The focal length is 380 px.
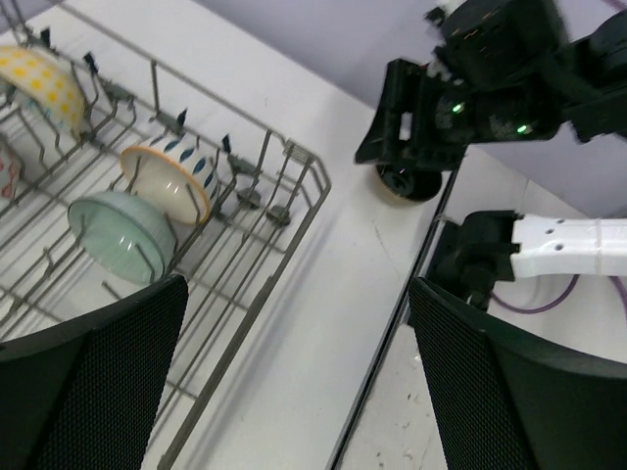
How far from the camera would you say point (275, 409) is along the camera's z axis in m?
0.443

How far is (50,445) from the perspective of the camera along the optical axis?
74 mm

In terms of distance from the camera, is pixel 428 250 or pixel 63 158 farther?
pixel 428 250

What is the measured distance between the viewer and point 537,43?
263mm

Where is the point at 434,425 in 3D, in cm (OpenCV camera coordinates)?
(15.5, 23.8, 48.1)

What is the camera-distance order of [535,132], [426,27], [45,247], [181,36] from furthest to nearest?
[181,36]
[426,27]
[45,247]
[535,132]

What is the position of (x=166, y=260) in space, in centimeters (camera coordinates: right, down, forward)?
(-14.7, 2.4, 38.6)

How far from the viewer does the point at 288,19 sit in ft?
2.244

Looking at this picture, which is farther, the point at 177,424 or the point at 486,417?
the point at 177,424

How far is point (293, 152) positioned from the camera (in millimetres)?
426

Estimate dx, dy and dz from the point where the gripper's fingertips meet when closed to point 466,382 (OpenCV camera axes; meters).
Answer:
(0.044, 0.018, -0.056)

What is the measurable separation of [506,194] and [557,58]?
468mm

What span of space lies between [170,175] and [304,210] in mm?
206

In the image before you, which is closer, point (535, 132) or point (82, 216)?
point (535, 132)

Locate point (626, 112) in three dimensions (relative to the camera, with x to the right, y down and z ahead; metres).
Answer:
(0.211, -0.084, 0.254)

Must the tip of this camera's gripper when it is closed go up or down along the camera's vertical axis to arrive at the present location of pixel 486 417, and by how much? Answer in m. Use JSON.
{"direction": "down", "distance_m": 0.022}

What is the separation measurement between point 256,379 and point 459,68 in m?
0.382

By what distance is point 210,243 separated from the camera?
0.493 meters

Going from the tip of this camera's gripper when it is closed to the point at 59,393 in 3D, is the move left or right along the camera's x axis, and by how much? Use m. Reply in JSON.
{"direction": "left", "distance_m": 0.044}

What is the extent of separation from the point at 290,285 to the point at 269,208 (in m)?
0.119

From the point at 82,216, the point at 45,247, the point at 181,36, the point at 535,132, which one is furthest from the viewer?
the point at 181,36

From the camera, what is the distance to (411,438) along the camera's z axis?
0.466 m

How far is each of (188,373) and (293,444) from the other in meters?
0.143

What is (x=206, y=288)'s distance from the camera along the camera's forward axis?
1.555 feet

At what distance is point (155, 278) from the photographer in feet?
1.334

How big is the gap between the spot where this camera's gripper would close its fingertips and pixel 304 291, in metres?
0.370

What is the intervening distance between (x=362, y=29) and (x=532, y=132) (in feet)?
1.425
